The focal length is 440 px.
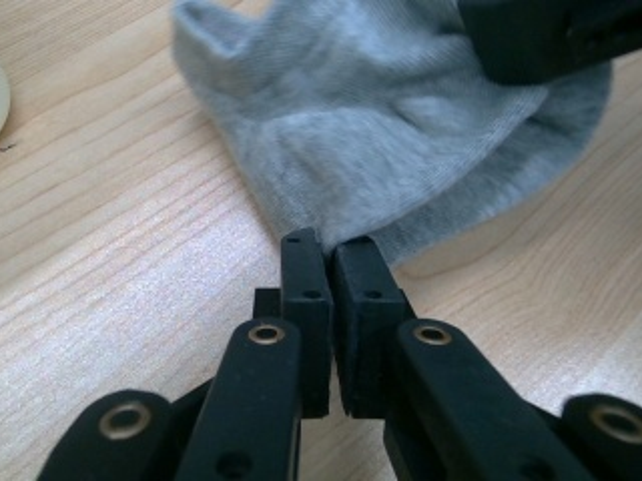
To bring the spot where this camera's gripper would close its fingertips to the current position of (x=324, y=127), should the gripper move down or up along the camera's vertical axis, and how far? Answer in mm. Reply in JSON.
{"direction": "up", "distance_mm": 34}

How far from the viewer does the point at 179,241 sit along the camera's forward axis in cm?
11.6

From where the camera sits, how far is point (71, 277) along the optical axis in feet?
0.359

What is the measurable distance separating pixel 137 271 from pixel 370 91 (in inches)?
3.10

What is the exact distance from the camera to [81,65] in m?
0.140

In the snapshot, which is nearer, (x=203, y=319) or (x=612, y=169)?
(x=203, y=319)

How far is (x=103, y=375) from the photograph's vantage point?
0.100 meters

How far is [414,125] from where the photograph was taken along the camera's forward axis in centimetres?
10.1

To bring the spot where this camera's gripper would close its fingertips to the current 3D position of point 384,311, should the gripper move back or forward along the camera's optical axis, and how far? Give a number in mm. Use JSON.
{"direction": "back", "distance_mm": 40}

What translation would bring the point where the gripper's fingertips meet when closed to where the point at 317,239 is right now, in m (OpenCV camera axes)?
(0.000, -0.008, -0.019)

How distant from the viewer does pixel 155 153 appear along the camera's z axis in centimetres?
12.8

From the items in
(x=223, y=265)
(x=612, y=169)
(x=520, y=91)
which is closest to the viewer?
(x=520, y=91)

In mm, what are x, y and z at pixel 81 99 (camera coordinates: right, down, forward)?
(-78, -46, 134)

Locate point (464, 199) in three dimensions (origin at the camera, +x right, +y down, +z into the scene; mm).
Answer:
(33, -9, 103)

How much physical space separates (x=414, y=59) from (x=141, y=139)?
82mm

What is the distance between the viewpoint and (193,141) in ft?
0.428

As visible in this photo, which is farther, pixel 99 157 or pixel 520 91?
pixel 99 157

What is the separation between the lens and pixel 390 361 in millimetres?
72

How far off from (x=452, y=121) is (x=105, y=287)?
0.094 m

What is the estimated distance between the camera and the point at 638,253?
12.6cm

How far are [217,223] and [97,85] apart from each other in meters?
0.067

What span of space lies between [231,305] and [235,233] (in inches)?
0.81

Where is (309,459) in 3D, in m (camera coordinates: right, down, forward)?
(-0.003, 0.049, 0.097)

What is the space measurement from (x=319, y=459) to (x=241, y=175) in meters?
0.077

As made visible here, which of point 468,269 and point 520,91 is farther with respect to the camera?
point 468,269

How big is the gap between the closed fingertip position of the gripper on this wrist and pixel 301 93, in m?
0.048

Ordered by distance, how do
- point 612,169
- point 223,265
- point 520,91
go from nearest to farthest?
point 520,91 < point 223,265 < point 612,169
